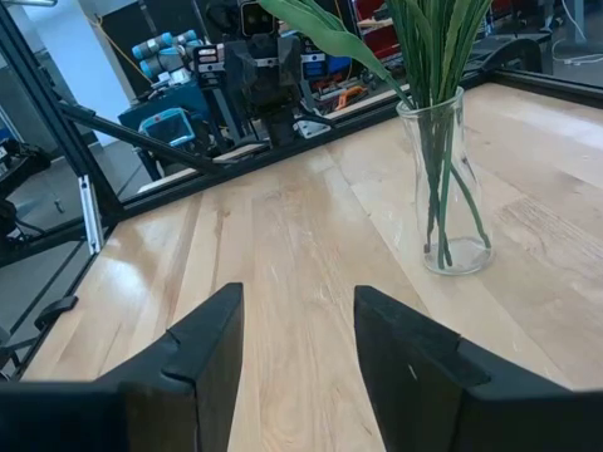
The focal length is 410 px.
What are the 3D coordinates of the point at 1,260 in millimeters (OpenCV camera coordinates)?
(-600, 69, 761)

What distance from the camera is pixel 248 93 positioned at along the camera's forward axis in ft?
2.200

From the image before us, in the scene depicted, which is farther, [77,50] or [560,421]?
[77,50]

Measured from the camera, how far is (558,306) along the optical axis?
0.947 ft

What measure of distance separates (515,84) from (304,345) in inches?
22.22

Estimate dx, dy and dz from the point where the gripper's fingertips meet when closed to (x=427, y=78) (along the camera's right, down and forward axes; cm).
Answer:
(8.4, -11.9, 17.5)

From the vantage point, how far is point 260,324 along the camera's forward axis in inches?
14.54

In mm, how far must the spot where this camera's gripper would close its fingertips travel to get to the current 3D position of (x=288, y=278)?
311

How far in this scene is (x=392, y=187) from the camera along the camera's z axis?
0.512 metres

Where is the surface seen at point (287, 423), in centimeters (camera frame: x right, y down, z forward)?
(-1.0, 13.3, 27.3)

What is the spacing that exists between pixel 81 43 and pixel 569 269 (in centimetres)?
563.3

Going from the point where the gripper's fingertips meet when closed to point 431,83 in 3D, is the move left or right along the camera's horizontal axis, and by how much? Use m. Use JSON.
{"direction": "right", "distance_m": 0.085}

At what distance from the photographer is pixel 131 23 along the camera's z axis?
4.506 m

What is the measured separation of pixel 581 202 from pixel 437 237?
0.445 ft

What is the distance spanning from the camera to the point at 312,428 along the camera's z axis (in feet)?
0.867

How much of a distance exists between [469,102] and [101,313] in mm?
624

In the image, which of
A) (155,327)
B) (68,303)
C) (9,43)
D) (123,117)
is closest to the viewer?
(155,327)

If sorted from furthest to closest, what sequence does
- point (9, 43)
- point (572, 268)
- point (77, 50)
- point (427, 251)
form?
point (77, 50) > point (9, 43) > point (427, 251) > point (572, 268)

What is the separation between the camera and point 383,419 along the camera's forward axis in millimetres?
88

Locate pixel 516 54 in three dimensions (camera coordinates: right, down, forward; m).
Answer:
(0.361, -0.290, 0.724)

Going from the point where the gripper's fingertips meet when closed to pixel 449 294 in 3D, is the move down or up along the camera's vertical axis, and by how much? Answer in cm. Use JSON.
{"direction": "down", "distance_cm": 3.4}

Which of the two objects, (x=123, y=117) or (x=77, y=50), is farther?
(x=77, y=50)

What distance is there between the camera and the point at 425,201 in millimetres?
341

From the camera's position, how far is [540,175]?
43.2 centimetres

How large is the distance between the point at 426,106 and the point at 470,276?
14.2 cm

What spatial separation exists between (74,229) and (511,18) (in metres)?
4.582
